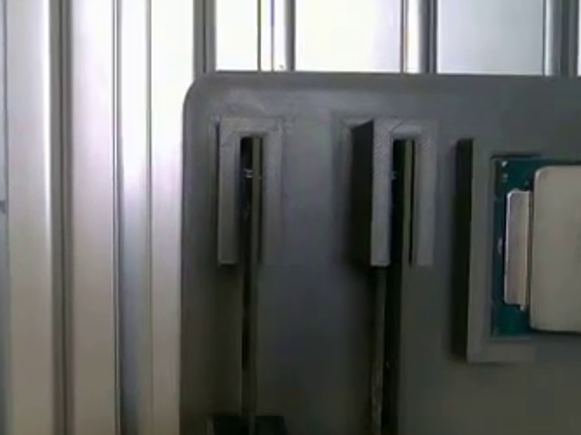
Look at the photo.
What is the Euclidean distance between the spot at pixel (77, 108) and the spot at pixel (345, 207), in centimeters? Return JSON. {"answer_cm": 7.9}
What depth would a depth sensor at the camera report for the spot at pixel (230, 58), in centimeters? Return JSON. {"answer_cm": 19.2}
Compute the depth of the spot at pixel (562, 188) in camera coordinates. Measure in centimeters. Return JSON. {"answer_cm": 18.6}
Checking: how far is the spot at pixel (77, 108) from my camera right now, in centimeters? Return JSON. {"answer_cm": 18.6}
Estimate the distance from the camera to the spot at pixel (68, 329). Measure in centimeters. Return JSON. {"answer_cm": 18.6}
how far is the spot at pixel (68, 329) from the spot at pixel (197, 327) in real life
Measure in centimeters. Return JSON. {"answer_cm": 3.7}
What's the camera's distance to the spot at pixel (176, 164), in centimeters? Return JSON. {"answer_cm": 19.0}
